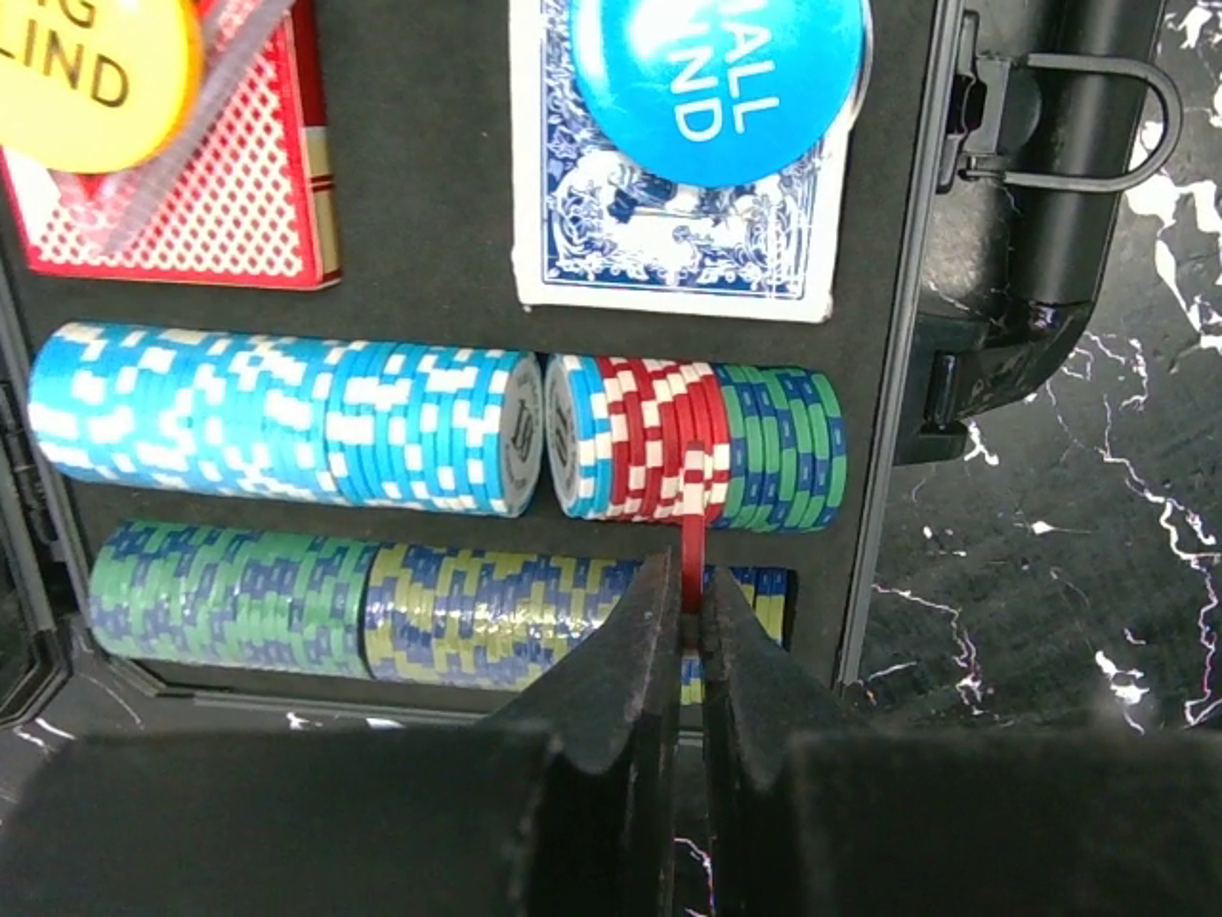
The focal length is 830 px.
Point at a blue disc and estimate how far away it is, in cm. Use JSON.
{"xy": [715, 77], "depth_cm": 13.9}
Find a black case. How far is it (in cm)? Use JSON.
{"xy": [417, 67], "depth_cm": 16.1}
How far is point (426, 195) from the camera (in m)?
0.171
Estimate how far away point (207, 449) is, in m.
0.179
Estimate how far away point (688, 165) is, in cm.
14.6
